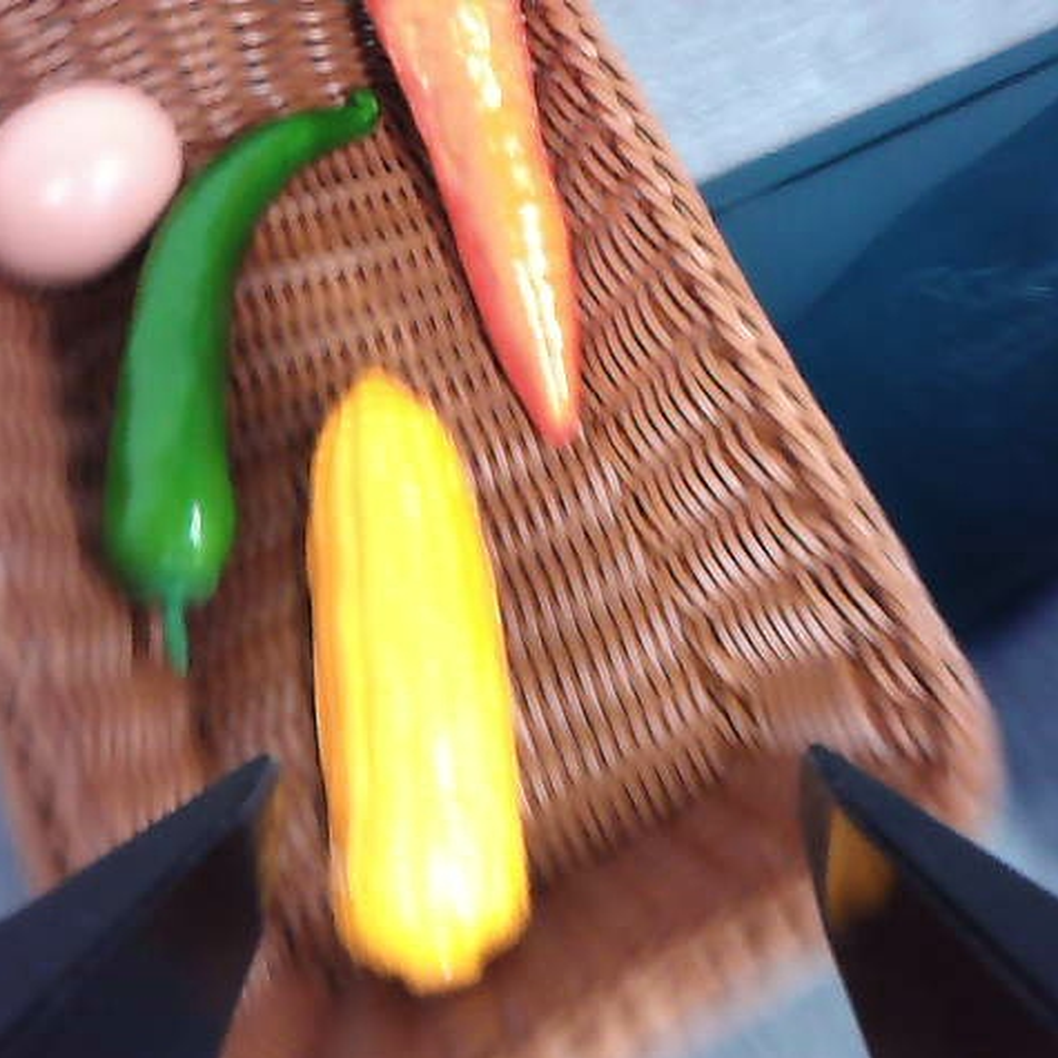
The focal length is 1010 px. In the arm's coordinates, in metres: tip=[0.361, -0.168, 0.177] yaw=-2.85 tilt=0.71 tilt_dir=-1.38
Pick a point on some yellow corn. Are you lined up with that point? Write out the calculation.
Yellow corn: pixel (406, 682)
Going straight down, the gripper lands at: (509, 833)
Offset right in the image ≈ -0.024 m
Offset up in the image ≈ 0.032 m
Image right, in the arm's axes = (cos(yaw), sin(yaw)) = (cos(-2.85), sin(-2.85)) = (-0.958, -0.287)
Image up, in the arm's axes = (-sin(yaw), cos(yaw)) = (0.287, -0.958)
Move = offset right · image right + offset up · image up = -0.024 · (-0.958, -0.287) + 0.032 · (0.287, -0.958) = (0.032, -0.024) m
Target = tip + move = (0.361, -0.168) + (0.032, -0.024) = (0.393, -0.192) m
Distance to move = √(0.032² + (-0.024)²) = 0.040 m
Lined up (within 0.02 m)? 0.040 ≥ 0.02, so no
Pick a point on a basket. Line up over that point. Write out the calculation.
Basket: pixel (707, 557)
Going straight down, the gripper lands at: (509, 833)
Offset right in the image ≈ 0.054 m
Offset up in the image ≈ 0.073 m
Image right, in the arm's axes = (cos(yaw), sin(yaw)) = (cos(-2.85), sin(-2.85)) = (-0.958, -0.287)
Image up, in the arm's axes = (-sin(yaw), cos(yaw)) = (0.287, -0.958)
Move = offset right · image right + offset up · image up = 0.054 · (-0.958, -0.287) + 0.073 · (0.287, -0.958) = (-0.031, -0.085) m
Target = tip + move = (0.361, -0.168) + (-0.031, -0.085) = (0.330, -0.253) m
Distance to move = √((-0.031)² + (-0.085)²) = 0.090 m
Already lined up (within 0.02 m)? 0.090 ≥ 0.02, so no
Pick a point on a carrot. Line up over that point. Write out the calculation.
Carrot: pixel (482, 181)
Going straight down, the gripper lands at: (509, 833)
Offset right in the image ≈ -0.008 m
Offset up in the image ≈ 0.167 m
Image right, in the arm's axes = (cos(yaw), sin(yaw)) = (cos(-2.85), sin(-2.85)) = (-0.958, -0.287)
Image up, in the arm's axes = (-sin(yaw), cos(yaw)) = (0.287, -0.958)
Move = offset right · image right + offset up · image up = -0.008 · (-0.958, -0.287) + 0.167 · (0.287, -0.958) = (0.056, -0.158) m
Target = tip + move = (0.361, -0.168) + (0.056, -0.158) = (0.417, -0.326) m
Distance to move = √(0.056² + (-0.158)²) = 0.168 m
Already lined up (within 0.02 m)? 0.168 ≥ 0.02, so no
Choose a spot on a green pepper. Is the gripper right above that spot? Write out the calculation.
Green pepper: pixel (183, 399)
Going straight down, the gripper lands at: (509, 833)
Offset right in the image ≈ -0.081 m
Offset up in the image ≈ 0.105 m
Image right, in the arm's axes = (cos(yaw), sin(yaw)) = (cos(-2.85), sin(-2.85)) = (-0.958, -0.287)
Image up, in the arm's axes = (-sin(yaw), cos(yaw)) = (0.287, -0.958)
Move = offset right · image right + offset up · image up = -0.081 · (-0.958, -0.287) + 0.105 · (0.287, -0.958) = (0.108, -0.077) m
Target = tip + move = (0.361, -0.168) + (0.108, -0.077) = (0.469, -0.245) m
Distance to move = √(0.108² + (-0.077)²) = 0.133 m
Lined up (within 0.02 m)? 0.133 ≥ 0.02, so no
